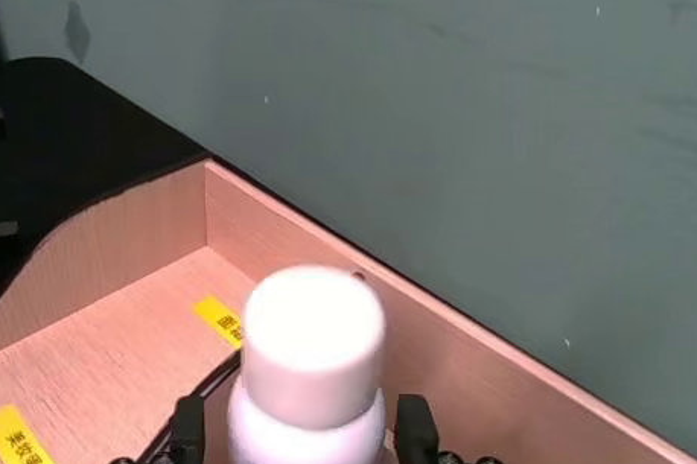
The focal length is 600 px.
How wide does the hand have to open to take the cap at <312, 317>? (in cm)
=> 3.2 centimetres.
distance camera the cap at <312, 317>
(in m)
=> 0.143 metres.
